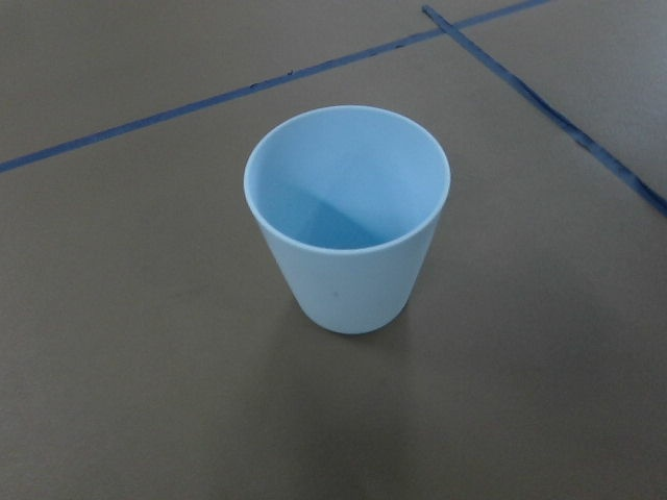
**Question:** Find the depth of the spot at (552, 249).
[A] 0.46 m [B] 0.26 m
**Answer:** [B]

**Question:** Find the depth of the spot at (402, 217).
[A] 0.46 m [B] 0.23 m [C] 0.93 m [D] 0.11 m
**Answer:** [B]

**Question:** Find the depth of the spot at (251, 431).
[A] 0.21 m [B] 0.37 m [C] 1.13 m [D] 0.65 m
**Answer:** [A]

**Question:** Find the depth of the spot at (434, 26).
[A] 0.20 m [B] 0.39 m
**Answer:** [B]

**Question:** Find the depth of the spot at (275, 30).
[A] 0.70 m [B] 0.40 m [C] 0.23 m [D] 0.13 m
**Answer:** [B]

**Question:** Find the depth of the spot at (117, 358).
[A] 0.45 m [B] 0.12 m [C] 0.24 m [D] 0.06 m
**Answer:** [C]

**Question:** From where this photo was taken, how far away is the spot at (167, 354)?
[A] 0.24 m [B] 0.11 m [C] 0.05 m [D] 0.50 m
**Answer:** [A]

